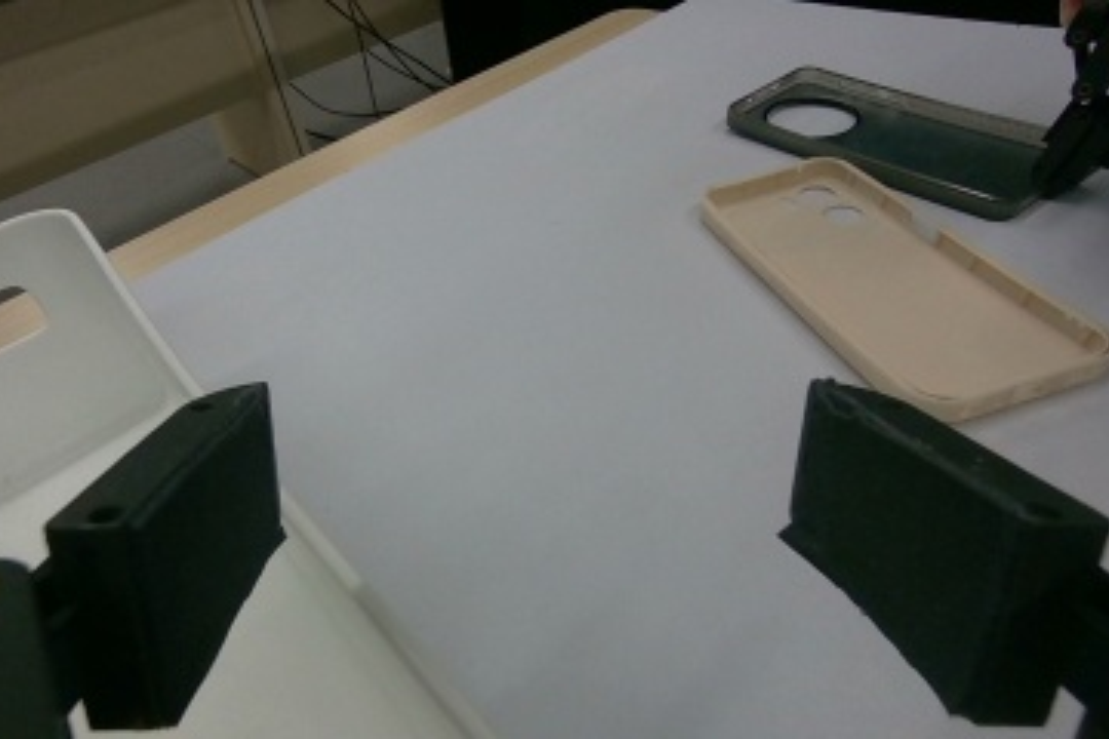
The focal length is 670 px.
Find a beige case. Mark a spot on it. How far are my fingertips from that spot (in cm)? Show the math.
Where the fingertips would meet: pixel (539, 414), depth ≈ 11.4 cm
Beige case: pixel (953, 334), depth ≈ 26.0 cm
Forward = object depth - fingertip depth = 26.0 - 11.4 = 14.6 cm
Right of the fingertips ≈ 17.5 cm
Down from the fingertips ≈ -2.2 cm
Straight-line distance = √(forward² + right² + down²) = √(14.6² + 17.5² + (-2.2)²) = 22.9 cm
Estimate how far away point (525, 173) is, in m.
0.410
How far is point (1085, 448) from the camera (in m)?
0.216
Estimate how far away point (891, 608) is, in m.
0.079
